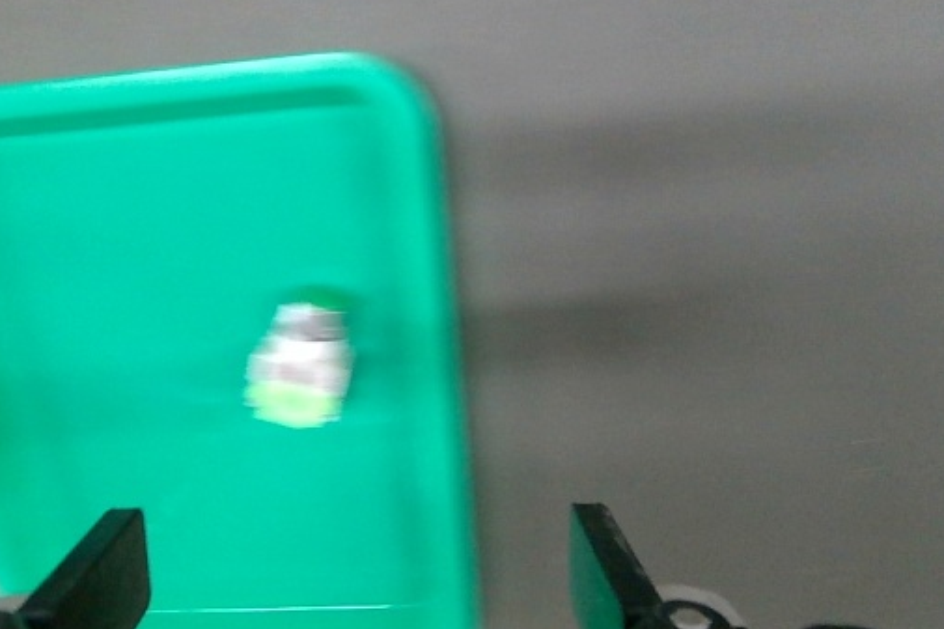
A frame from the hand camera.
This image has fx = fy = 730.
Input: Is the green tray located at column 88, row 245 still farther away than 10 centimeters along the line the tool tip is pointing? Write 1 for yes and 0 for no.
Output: 1
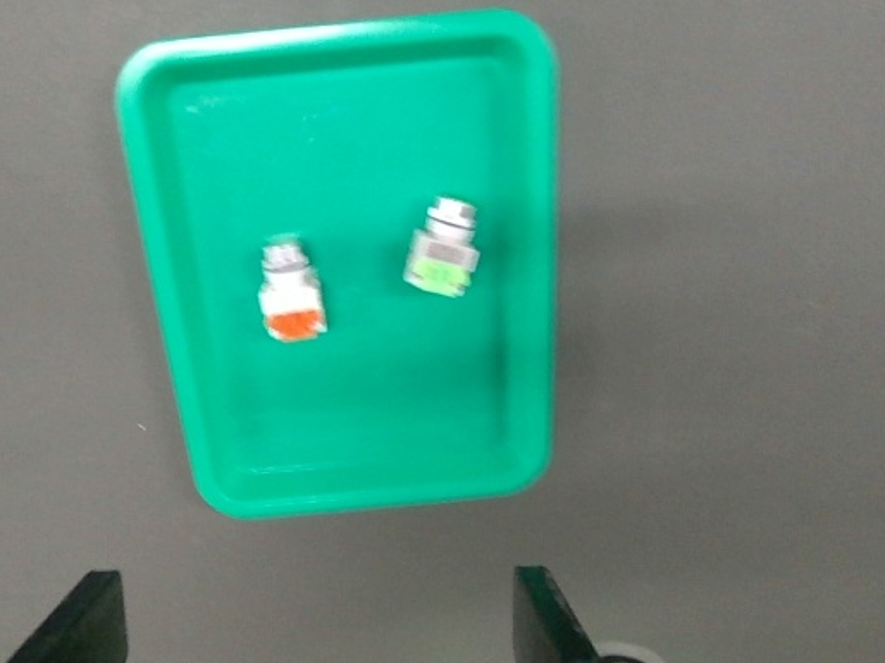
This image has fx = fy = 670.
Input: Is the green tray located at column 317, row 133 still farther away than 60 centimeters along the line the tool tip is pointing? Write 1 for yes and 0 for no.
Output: 0
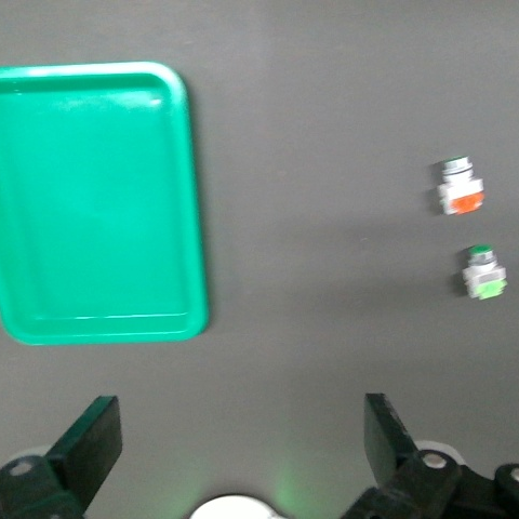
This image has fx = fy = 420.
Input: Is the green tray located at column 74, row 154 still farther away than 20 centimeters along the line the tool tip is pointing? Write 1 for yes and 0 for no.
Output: 1
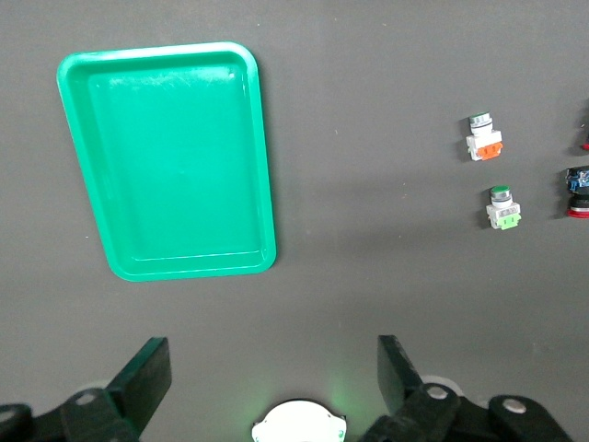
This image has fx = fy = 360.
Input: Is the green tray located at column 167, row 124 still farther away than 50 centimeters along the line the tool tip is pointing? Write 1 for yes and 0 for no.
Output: 0
